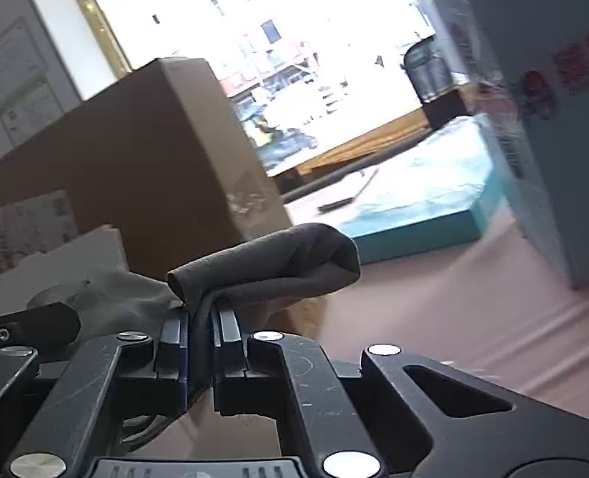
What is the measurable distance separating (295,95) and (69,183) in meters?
3.206

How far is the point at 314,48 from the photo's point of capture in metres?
3.402

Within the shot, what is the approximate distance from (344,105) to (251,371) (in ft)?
11.611

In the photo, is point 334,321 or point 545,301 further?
point 334,321

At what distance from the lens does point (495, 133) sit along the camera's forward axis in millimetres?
365

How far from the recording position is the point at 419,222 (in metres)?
0.543

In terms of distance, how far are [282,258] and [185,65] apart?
344 millimetres

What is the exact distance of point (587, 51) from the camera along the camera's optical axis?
29.4 cm

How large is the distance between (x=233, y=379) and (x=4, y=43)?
6.527 feet

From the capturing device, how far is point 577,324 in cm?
31.3

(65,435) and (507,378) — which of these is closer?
(65,435)

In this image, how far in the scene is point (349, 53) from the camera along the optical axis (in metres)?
3.400

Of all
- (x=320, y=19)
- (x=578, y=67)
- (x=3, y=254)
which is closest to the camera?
(x=578, y=67)

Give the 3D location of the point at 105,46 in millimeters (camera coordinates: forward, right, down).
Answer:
(1971, -752, -782)

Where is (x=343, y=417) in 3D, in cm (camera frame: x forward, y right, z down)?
(7.3, 0.8, 2.5)

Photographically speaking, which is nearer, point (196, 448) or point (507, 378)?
point (507, 378)

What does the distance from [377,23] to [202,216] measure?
328.3cm

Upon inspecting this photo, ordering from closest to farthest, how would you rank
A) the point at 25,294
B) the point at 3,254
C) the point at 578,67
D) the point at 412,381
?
1. the point at 412,381
2. the point at 578,67
3. the point at 25,294
4. the point at 3,254

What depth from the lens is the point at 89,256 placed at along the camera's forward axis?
36.8cm

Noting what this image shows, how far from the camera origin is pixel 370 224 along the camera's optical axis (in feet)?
2.006

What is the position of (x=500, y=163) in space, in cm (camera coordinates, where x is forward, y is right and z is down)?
(40.4, 16.6, -5.6)

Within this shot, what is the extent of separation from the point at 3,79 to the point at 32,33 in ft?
0.721

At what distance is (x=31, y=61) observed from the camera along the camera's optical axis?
1.649m
